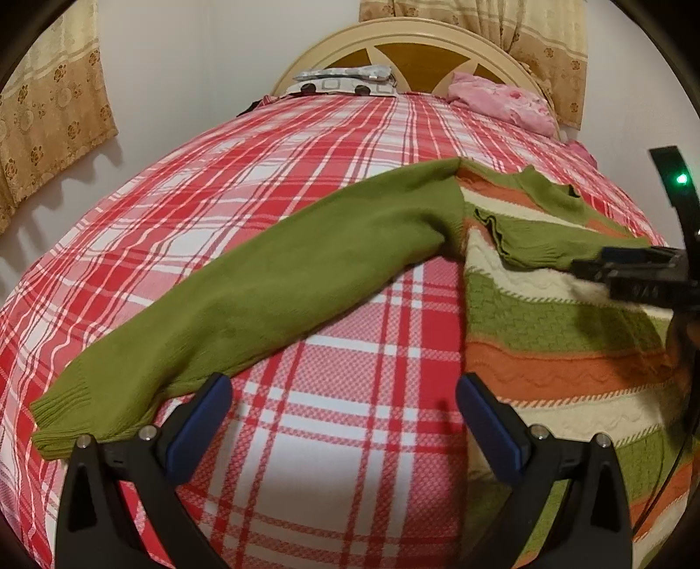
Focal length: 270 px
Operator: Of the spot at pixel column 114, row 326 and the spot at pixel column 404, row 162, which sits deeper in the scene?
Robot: Farther: the spot at pixel column 404, row 162
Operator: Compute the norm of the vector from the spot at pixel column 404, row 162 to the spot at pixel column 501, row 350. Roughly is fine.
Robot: That's roughly 29 cm.
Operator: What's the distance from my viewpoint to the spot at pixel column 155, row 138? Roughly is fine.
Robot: 107 cm.
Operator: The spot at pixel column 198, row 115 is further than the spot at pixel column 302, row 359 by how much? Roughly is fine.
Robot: Around 120 cm deeper.
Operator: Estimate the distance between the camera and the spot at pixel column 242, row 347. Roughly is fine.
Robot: Looks like 13 cm.
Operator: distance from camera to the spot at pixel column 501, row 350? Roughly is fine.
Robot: The depth is 13 cm.
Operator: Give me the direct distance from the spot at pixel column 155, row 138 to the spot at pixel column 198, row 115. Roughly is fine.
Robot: Just about 45 cm.
